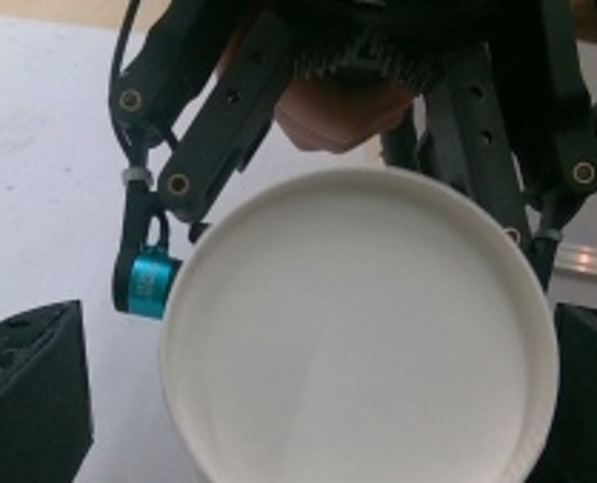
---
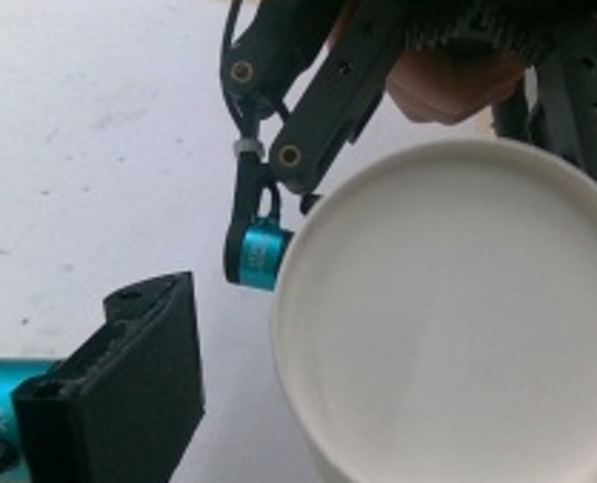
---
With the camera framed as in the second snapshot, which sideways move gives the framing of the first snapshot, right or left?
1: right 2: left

1

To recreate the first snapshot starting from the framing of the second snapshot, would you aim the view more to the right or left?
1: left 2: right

2

